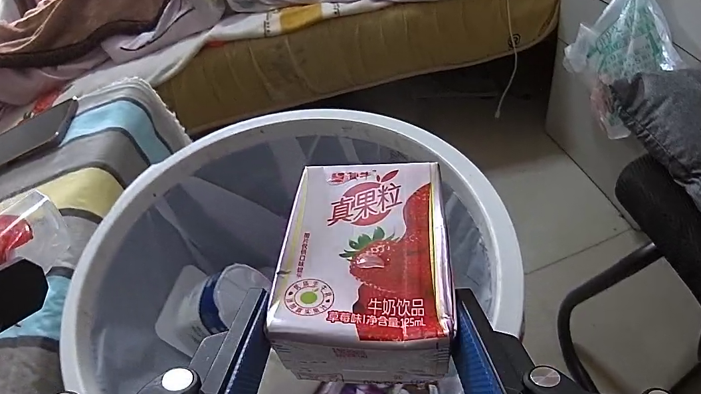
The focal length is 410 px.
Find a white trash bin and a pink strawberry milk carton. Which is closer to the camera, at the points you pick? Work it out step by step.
White trash bin: pixel (216, 205), depth ≈ 28.1 cm
Pink strawberry milk carton: pixel (363, 292), depth ≈ 11.2 cm
Compare the depths: 11.2 < 28.1
Closer: pink strawberry milk carton
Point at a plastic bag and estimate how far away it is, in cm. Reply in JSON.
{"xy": [629, 40], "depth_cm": 52.2}
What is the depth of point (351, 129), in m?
0.26
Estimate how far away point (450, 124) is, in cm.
102.0
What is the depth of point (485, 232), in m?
0.19
